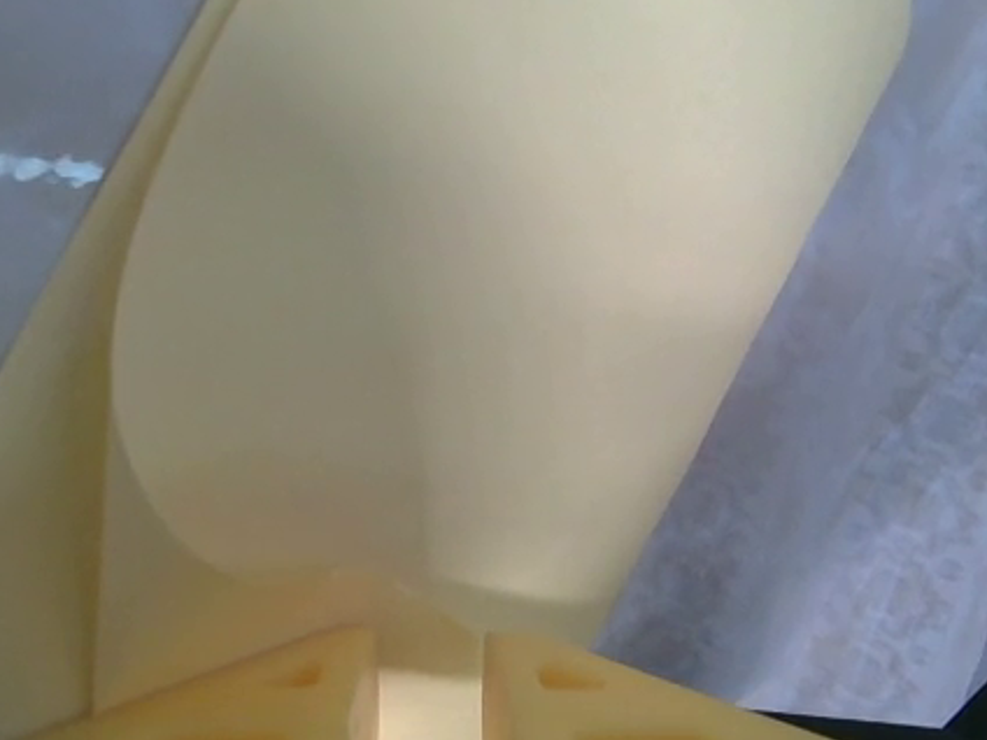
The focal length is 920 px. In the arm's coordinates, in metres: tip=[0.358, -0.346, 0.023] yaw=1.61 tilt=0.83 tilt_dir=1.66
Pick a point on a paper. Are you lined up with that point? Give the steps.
Paper: pixel (508, 191)
Spot straight below the gripper: (389, 644)
Offset right in the image ~ 0.017 m
Offset up in the image ~ 0.046 m
Image right, in the arm's axes = (cos(yaw), sin(yaw)) = (cos(1.61), sin(1.61)) = (-0.039, 0.999)
Image up, in the arm's axes = (-sin(yaw), cos(yaw)) = (-0.999, -0.039)
Move = offset right * image right + offset up * image up = 0.017 * (-0.039, 0.999) + 0.046 * (-0.999, -0.039) = (-0.047, 0.015) m
Target = tip + move = (0.358, -0.346) + (-0.047, 0.015) = (0.311, -0.331) m
Distance to move = sqrt((-0.047)**2 + 0.015**2) = 0.049 m
Lined up (within 0.02 m)? 0.049 >= 0.02, so no
